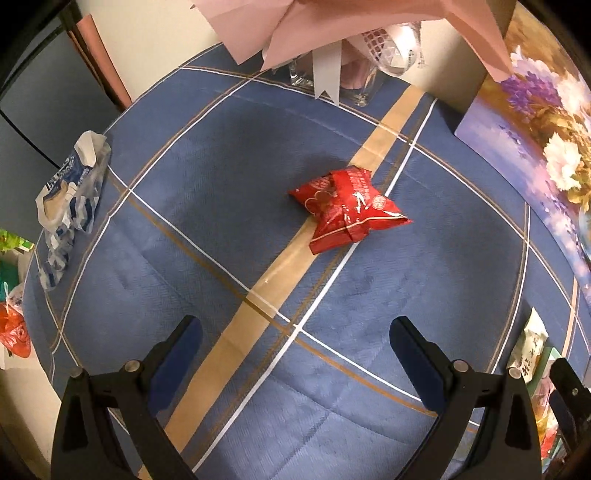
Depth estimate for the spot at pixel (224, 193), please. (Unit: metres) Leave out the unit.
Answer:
0.20
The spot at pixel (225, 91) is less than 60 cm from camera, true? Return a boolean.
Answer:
true
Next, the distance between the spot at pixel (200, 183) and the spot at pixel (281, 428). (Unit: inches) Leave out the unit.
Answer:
9
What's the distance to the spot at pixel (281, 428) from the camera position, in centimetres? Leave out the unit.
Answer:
14
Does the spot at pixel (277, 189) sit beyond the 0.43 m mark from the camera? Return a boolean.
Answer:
false
